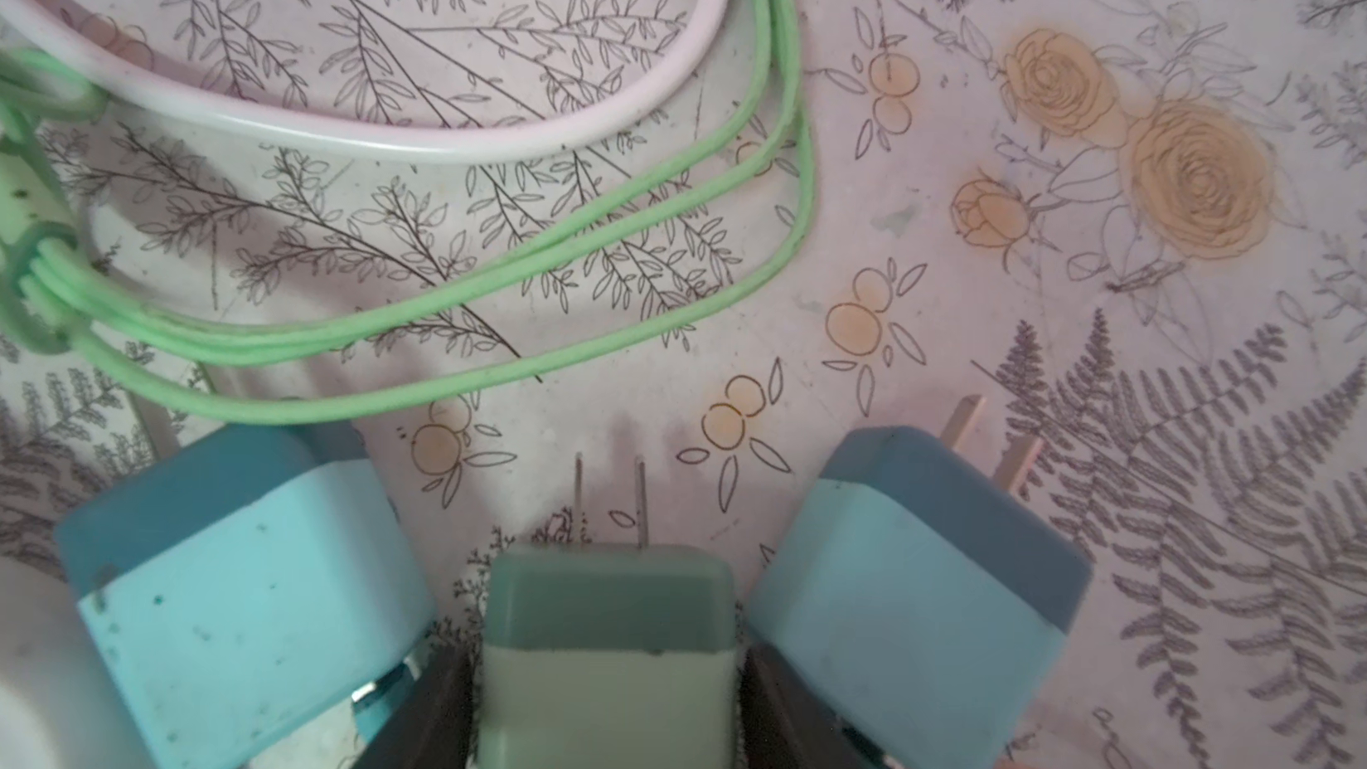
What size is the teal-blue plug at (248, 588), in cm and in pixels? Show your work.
Physical size ~ 4.4 cm
Endpoints: (184, 449), (310, 719)
Apparent size = sqrt((310 - 184)**2 + (719 - 449)**2) = 298 px
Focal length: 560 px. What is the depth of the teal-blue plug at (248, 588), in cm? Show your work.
Depth = focal length * physical size / apparent size = 560 * 4.4 / 298 = 8.3 cm
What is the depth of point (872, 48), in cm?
13.7
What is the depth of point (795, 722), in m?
0.08
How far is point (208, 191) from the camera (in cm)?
12.1
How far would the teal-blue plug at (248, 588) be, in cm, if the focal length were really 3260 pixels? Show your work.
Depth = focal length * physical size / apparent size = 3260 * 4.4 / 298 = 48.1 cm
